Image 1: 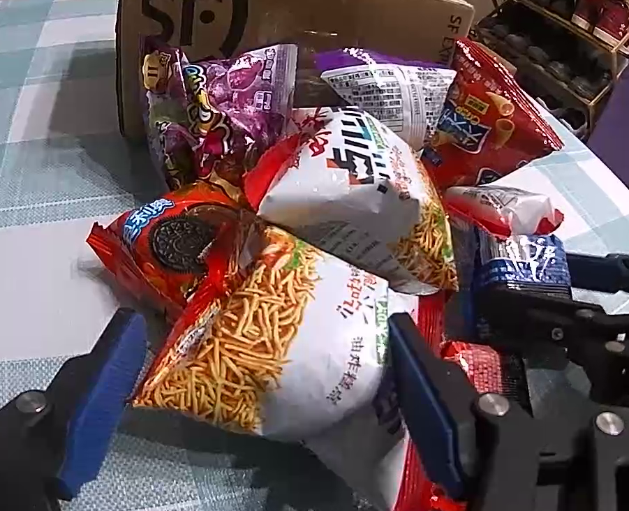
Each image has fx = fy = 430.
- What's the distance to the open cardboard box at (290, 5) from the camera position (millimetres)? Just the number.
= 239
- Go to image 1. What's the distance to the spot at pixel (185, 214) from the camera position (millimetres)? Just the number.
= 198
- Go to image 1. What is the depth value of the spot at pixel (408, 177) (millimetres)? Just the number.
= 194
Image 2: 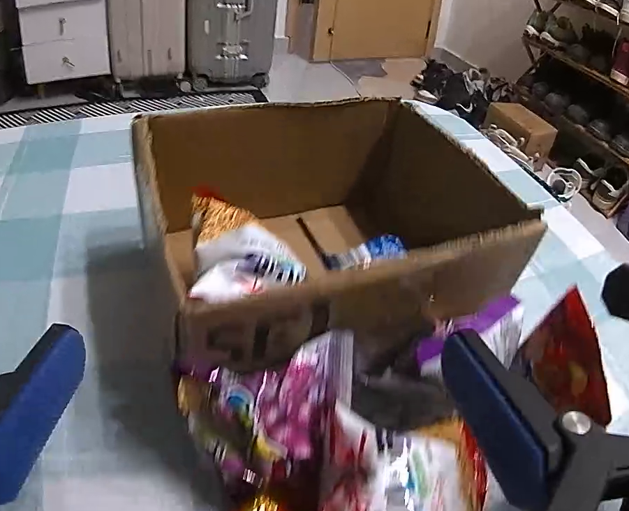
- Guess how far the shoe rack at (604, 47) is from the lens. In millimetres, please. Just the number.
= 1591
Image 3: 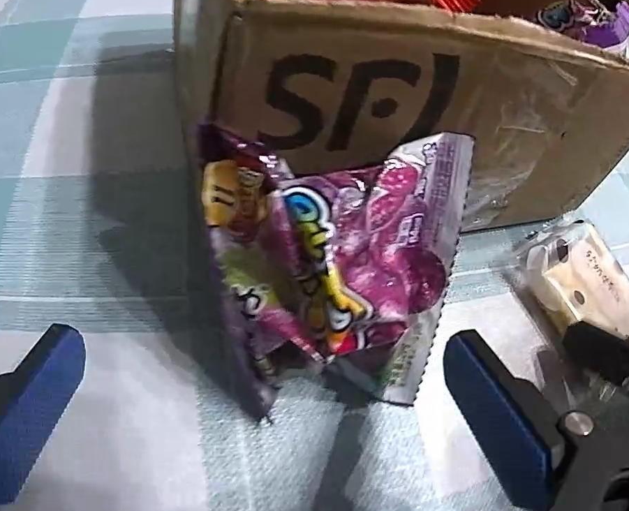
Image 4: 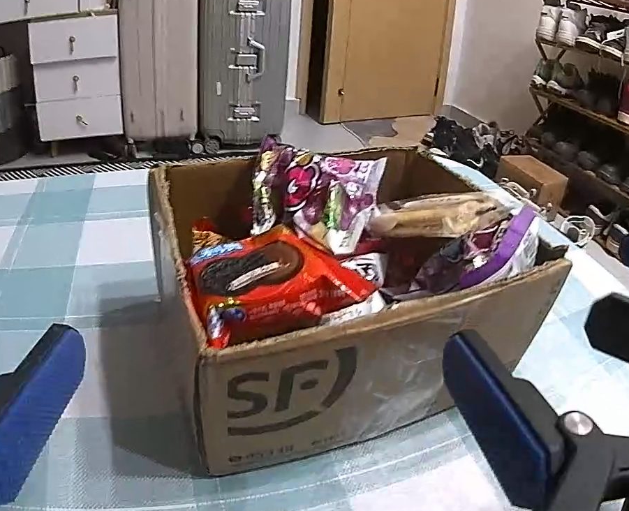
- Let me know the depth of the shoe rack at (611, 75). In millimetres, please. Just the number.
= 1638
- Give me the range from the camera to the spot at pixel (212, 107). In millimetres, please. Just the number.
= 2057
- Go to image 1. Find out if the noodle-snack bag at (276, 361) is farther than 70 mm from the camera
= Yes
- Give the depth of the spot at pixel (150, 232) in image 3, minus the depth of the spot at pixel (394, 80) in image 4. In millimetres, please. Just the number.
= -2690
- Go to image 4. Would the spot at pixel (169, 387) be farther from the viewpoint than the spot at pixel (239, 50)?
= No
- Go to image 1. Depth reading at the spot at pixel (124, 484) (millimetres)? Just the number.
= 152
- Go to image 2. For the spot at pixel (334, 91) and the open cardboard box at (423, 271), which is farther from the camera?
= spot at pixel (334, 91)
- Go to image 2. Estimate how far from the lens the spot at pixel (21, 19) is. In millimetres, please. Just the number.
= 1508
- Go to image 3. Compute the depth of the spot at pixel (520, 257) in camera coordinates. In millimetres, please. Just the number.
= 251
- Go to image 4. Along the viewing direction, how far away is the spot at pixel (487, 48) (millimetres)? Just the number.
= 2626
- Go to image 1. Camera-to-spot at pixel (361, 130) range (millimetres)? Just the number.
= 195
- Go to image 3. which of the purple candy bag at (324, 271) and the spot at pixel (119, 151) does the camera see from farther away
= spot at pixel (119, 151)
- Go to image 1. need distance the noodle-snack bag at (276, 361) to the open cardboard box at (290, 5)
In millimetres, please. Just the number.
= 220
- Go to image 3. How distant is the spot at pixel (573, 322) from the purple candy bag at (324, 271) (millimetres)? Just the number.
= 163
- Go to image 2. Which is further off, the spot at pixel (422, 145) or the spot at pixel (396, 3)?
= spot at pixel (396, 3)
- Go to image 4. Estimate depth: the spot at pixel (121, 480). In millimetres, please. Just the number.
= 245
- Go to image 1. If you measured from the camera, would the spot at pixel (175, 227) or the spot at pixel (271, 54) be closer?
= spot at pixel (175, 227)
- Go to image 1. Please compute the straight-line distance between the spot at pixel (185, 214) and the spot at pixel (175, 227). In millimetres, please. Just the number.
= 9
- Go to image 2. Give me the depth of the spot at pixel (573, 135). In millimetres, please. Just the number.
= 1847
